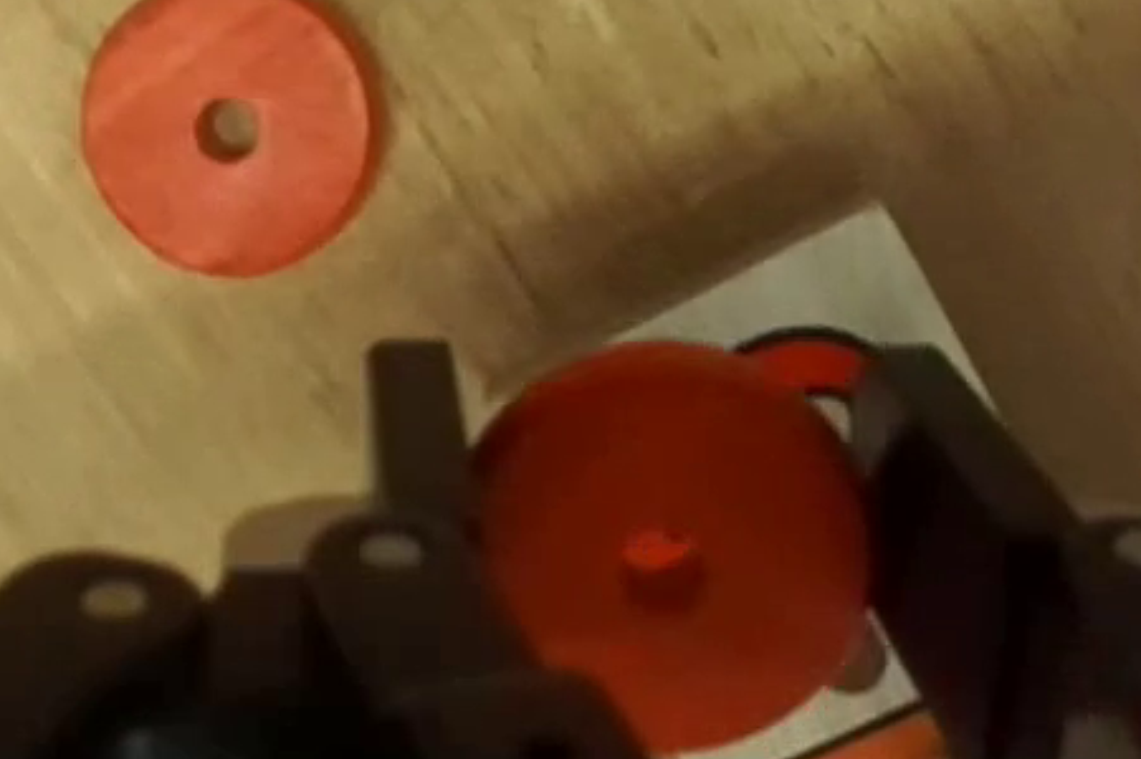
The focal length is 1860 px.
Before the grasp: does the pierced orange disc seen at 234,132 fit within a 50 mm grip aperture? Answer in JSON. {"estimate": true}
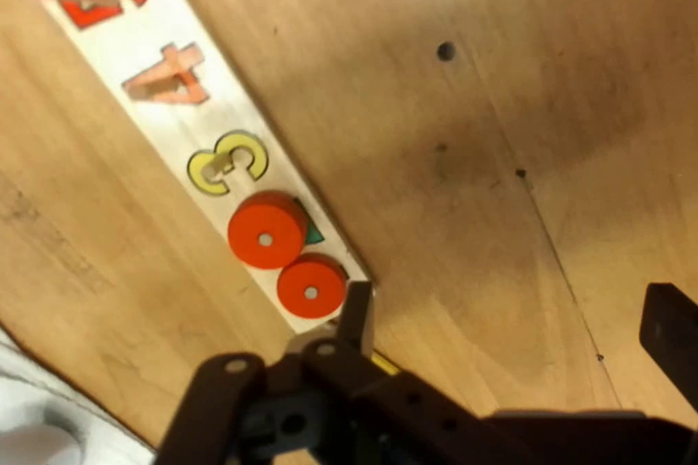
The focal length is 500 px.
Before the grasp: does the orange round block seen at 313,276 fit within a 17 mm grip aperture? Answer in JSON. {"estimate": false}
